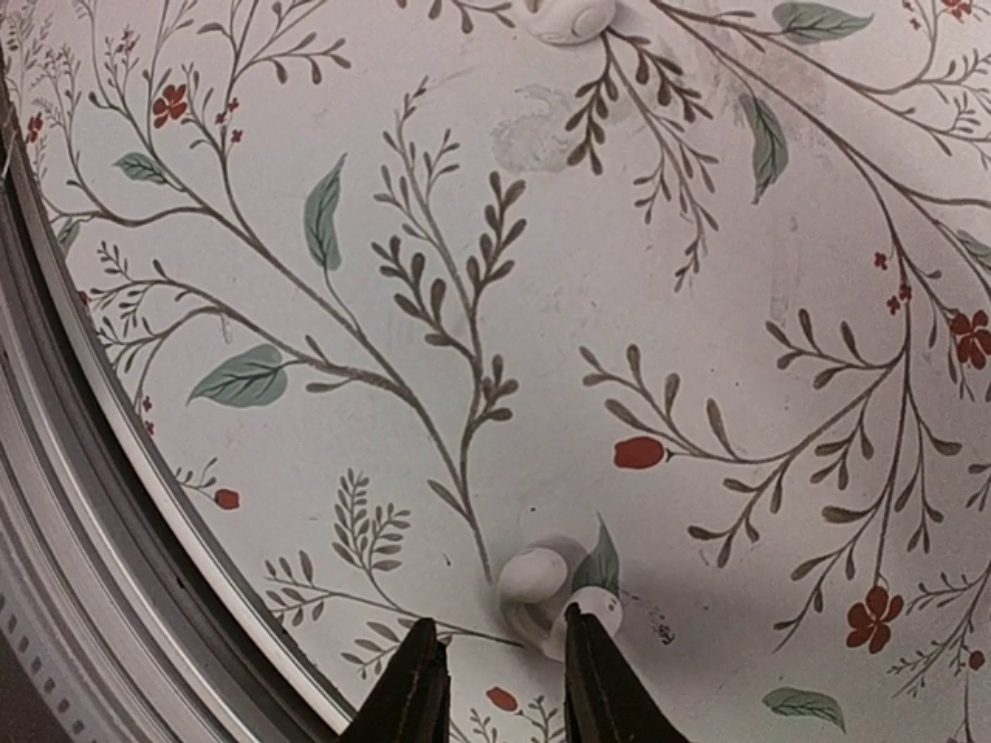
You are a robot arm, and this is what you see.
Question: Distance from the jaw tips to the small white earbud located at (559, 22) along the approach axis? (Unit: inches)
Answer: 2.3in

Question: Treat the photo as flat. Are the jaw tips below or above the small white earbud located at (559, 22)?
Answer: below

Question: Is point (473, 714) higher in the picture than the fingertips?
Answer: no

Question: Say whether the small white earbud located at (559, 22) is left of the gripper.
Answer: no

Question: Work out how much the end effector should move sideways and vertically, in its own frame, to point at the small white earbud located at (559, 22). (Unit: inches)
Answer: right by 0.5in; up by 4.5in

